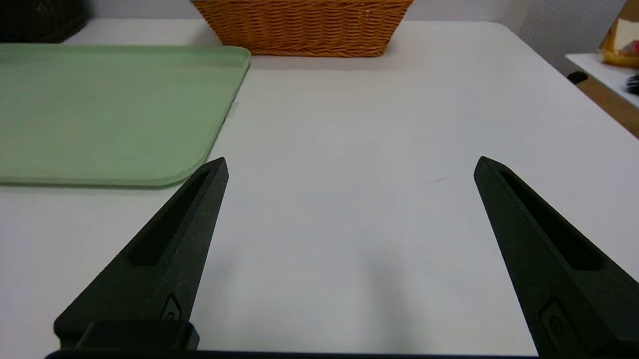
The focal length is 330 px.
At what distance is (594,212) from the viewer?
235mm

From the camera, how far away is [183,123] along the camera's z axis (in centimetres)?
32.1

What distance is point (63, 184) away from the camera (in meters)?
0.255

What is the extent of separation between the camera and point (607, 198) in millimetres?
247

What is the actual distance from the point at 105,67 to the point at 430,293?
0.463 meters

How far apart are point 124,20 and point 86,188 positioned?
0.458m

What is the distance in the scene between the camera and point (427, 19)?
564 mm

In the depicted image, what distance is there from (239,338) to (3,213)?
0.207 meters

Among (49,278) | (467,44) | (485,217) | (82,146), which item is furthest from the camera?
(467,44)

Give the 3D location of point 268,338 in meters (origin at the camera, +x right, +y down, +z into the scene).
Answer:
(-0.027, 0.080, 0.167)

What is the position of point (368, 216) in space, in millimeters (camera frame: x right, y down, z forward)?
(33, 23, 232)

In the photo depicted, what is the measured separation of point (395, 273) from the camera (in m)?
0.196

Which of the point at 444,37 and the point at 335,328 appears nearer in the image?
the point at 335,328

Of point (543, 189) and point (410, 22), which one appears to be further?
point (410, 22)

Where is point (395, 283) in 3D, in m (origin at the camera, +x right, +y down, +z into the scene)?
(0.043, 0.059, 0.191)

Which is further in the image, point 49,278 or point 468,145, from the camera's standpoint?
point 468,145

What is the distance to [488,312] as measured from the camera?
0.582ft

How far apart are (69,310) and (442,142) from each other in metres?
0.293

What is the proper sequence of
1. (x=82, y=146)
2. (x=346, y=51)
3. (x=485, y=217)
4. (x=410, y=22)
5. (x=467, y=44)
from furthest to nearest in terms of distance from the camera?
1. (x=410, y=22)
2. (x=467, y=44)
3. (x=346, y=51)
4. (x=82, y=146)
5. (x=485, y=217)

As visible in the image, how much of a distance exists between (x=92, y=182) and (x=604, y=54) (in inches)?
57.11

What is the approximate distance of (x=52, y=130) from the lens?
0.310 meters

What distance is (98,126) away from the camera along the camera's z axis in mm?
316

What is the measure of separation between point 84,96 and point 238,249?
296 millimetres
